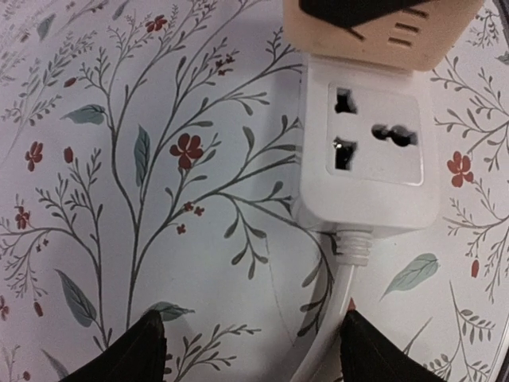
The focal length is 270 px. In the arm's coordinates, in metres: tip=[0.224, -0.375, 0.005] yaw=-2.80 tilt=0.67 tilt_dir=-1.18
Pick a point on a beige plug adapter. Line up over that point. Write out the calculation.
Beige plug adapter: at (410, 39)
Where the gripper would land: (253, 324)
Error right in the picture ≈ 0.048 m
Error up in the picture ≈ 0.087 m
Picture right, in the arm's axes = (cos(yaw), sin(yaw)) = (cos(-2.80), sin(-2.80)) = (-0.942, -0.335)
Picture up, in the arm's axes = (-sin(yaw), cos(yaw)) = (0.335, -0.942)
Move = error right × picture right + error up × picture up = 0.048 × (-0.942, -0.335) + 0.087 × (0.335, -0.942) = (-0.016, -0.098) m
Goal = tip + move = (0.224, -0.375) + (-0.016, -0.098) = (0.208, -0.473) m
Length of the move = √((-0.016)² + (-0.098)²) = 0.099 m
Already lined up (within 0.02 m)? 0.099 ≥ 0.02, so no
